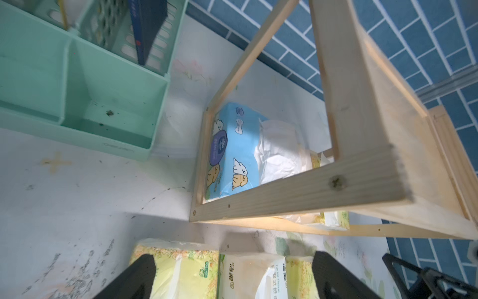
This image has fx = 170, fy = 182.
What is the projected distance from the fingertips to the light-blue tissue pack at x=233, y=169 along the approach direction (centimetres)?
12.0 cm

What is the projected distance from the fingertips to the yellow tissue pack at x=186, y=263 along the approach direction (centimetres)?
5.6 cm

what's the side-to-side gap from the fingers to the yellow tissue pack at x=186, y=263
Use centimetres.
5.2 cm left

